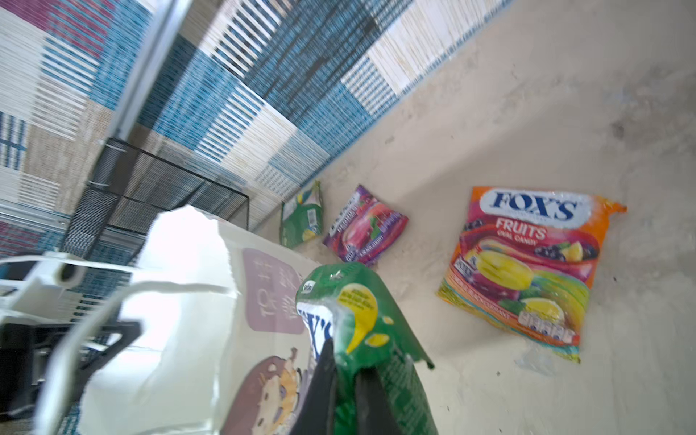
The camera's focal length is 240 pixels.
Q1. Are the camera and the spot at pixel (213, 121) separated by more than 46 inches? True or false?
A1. False

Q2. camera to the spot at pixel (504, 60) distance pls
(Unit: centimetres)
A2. 38.2 centimetres

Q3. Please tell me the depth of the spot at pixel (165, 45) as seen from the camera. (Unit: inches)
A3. 15.2 inches

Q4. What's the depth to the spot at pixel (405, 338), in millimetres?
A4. 85 millimetres

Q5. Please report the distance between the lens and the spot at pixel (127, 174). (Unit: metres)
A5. 0.475 metres

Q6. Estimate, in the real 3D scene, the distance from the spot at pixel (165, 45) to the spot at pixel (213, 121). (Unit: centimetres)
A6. 16.7 centimetres

